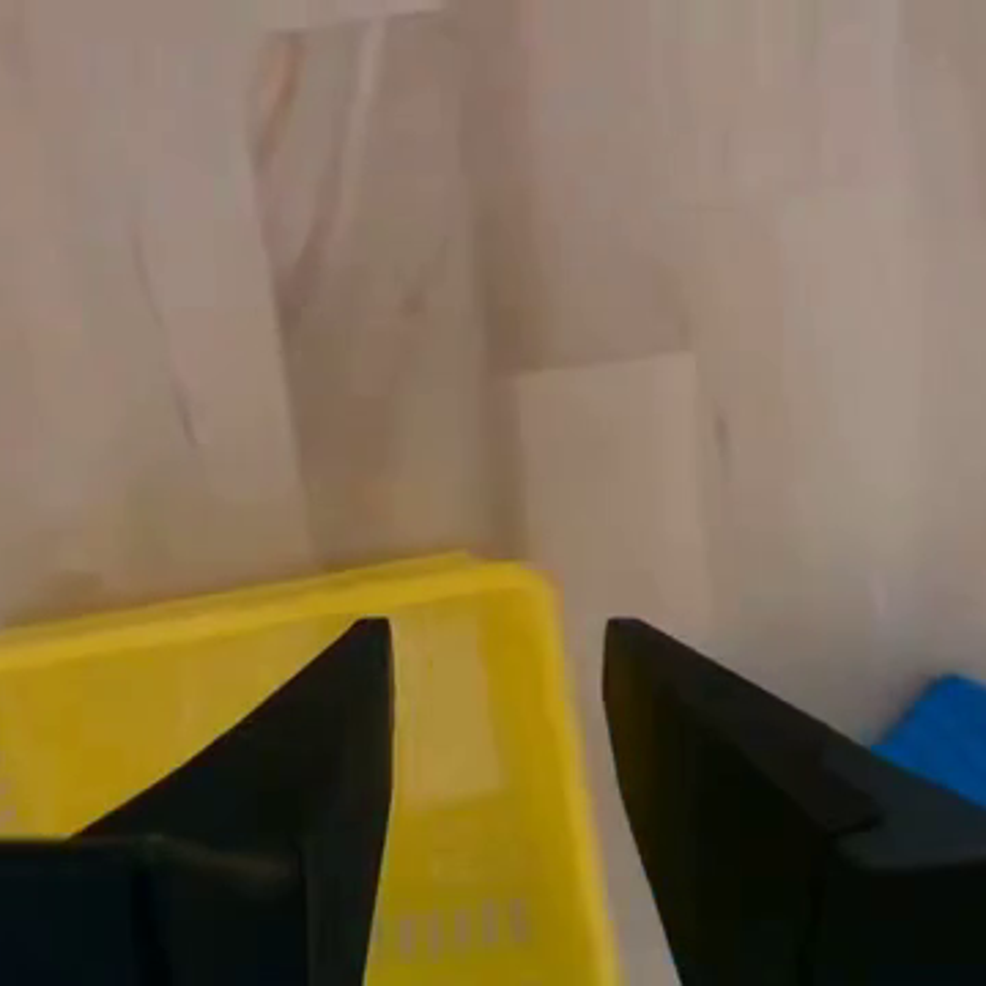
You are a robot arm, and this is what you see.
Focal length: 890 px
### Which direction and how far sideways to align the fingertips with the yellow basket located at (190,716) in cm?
About 6.9cm left, I think.

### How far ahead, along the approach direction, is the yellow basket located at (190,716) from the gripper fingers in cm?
Close to 9.1cm.

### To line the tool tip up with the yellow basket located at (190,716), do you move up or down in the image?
Should be down.

